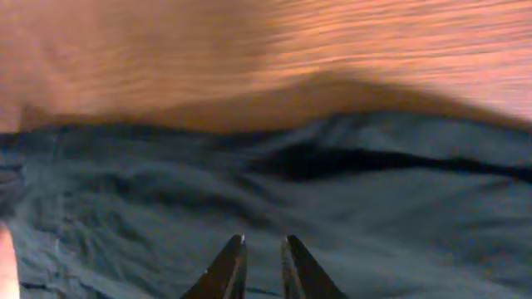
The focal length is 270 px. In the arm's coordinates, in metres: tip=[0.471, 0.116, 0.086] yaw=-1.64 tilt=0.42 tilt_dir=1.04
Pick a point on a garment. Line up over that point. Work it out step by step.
Garment: pixel (397, 188)
Where the gripper would land: (317, 168)
Gap right in the picture: about 0.050 m
Gap up in the picture: about -0.007 m
Picture right, in the arm's axes = (cos(yaw), sin(yaw)) = (cos(-1.64), sin(-1.64)) = (-0.069, -0.998)
Picture up, in the arm's axes = (-sin(yaw), cos(yaw)) = (0.998, -0.069)
Move = gap right * picture right + gap up * picture up = 0.050 * (-0.069, -0.998) + (-0.007) * (0.998, -0.069) = (-0.010, -0.049) m
New position = tip + move = (0.471, 0.116) + (-0.010, -0.049) = (0.461, 0.067) m
Distance to move = sqrt((-0.010)^2 + (-0.049)^2) = 0.050 m
Lined up before moving (within 0.02 m)? 0.050 >= 0.02, so no
